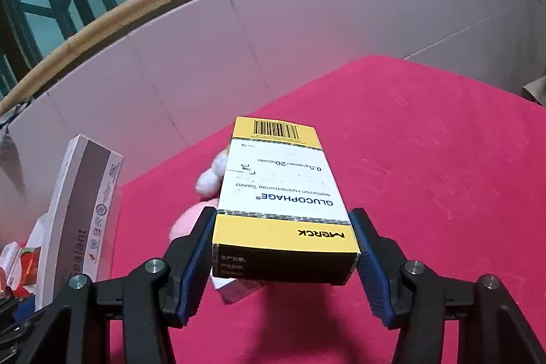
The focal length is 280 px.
Q: Work out how far the yellow-and-white Glucophage box @ x=281, y=194 is from the camera's viewpoint. (in cm) Tell me briefly.
A: About 11.7 centimetres.
Q: To pick up the yellow-and-white Glucophage box @ x=281, y=194, how wide is it across? (in cm) Tell me briefly.
A: roughly 5.5 centimetres
